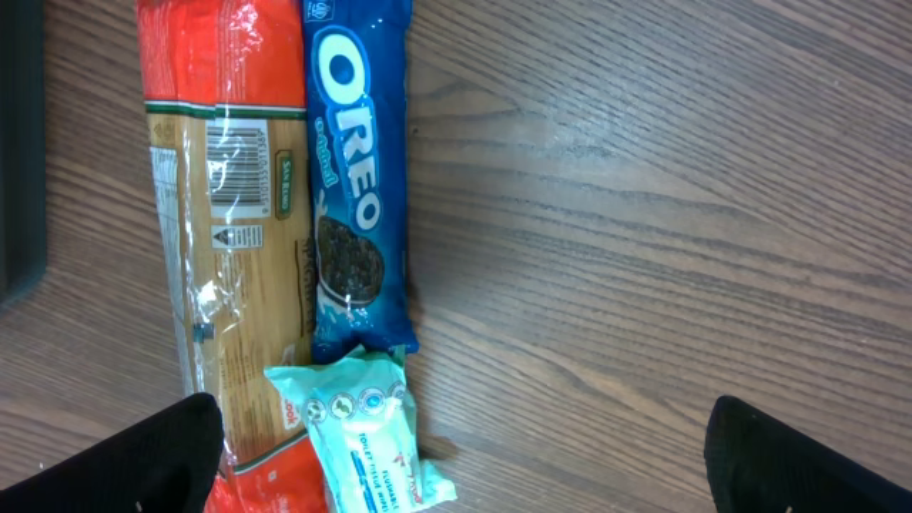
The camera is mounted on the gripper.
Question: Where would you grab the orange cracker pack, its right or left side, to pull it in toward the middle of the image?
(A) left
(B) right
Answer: B

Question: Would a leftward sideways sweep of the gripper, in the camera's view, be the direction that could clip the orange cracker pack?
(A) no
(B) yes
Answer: B

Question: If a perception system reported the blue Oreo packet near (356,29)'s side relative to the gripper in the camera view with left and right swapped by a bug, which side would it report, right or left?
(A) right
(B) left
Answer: A

